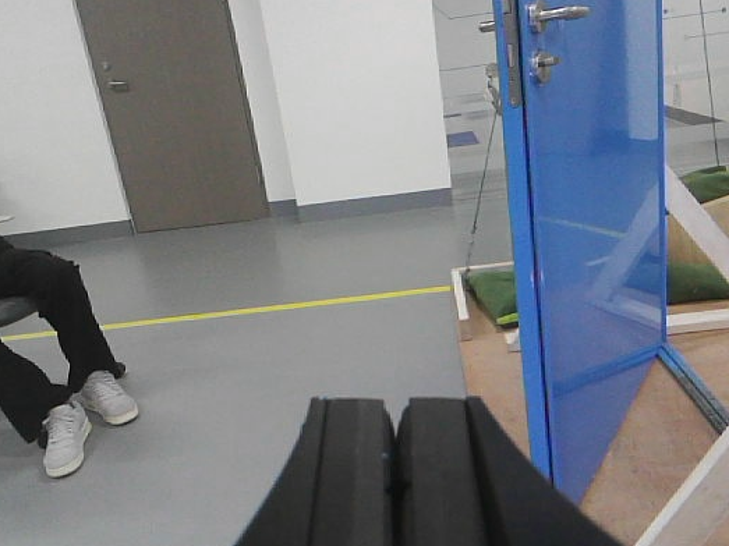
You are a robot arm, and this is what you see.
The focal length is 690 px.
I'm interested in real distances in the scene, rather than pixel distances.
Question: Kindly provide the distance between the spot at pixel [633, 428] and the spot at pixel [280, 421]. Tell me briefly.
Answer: About 3.2 ft.

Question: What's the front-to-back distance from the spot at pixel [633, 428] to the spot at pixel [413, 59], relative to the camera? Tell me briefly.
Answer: Around 7.5 ft deeper.

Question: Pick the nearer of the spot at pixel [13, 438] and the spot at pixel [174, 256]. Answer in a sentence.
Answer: The spot at pixel [13, 438] is closest.

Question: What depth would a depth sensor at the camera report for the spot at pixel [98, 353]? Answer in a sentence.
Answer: The spot at pixel [98, 353] sits about 7.3 ft away.

